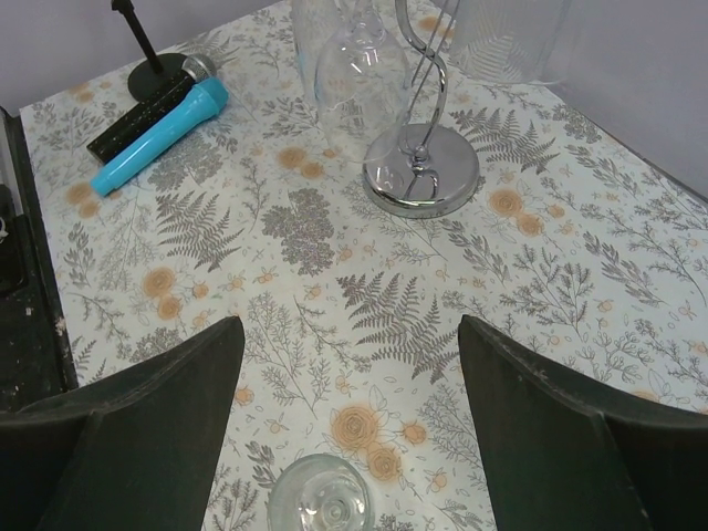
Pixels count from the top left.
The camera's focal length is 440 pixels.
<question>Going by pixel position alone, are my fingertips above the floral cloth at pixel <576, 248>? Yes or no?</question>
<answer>no</answer>
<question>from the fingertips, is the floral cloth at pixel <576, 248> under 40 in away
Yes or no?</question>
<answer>yes</answer>
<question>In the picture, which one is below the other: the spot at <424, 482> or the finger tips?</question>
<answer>the spot at <424, 482></answer>
